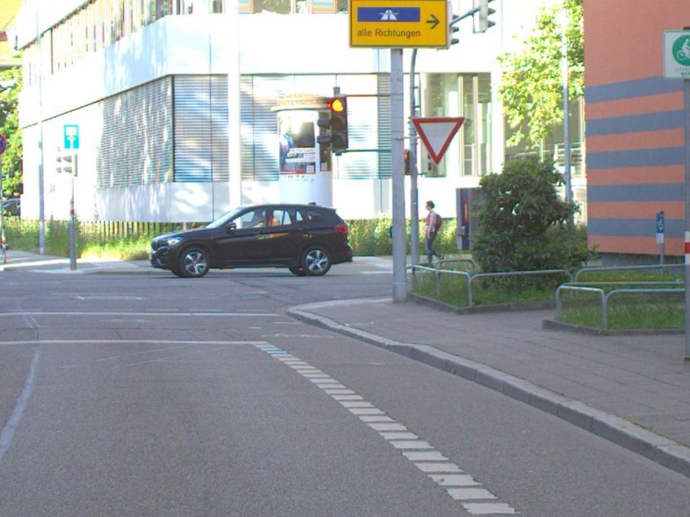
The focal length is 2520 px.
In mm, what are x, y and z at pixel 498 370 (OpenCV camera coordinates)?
(1375, 995, 22590)

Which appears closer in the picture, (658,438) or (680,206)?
(658,438)

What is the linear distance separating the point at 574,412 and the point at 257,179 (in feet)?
166

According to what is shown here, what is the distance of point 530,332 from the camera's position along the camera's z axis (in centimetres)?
2762

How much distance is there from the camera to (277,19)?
7320cm

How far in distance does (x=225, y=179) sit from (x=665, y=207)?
109 ft

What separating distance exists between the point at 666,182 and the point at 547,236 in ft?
21.0

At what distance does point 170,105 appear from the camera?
3050 inches

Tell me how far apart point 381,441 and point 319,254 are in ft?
127

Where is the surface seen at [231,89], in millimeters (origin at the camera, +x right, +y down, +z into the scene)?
(-3305, -4877, 73066)

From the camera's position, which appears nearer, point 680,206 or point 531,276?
point 531,276

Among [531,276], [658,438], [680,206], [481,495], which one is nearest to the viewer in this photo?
[481,495]

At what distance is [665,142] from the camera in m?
40.8

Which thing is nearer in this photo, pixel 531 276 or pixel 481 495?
pixel 481 495

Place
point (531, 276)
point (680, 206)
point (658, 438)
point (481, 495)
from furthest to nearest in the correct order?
point (680, 206), point (531, 276), point (658, 438), point (481, 495)

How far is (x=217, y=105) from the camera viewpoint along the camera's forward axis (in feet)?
239

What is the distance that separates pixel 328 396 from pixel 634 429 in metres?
4.28

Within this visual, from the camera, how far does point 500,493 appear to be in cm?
1334

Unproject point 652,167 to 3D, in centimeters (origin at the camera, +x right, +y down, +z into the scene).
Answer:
(506, -150, 4152)

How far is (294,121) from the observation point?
241ft

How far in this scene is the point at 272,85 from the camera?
73.3 m

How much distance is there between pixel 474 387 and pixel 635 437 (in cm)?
499

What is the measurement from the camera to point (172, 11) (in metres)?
77.6
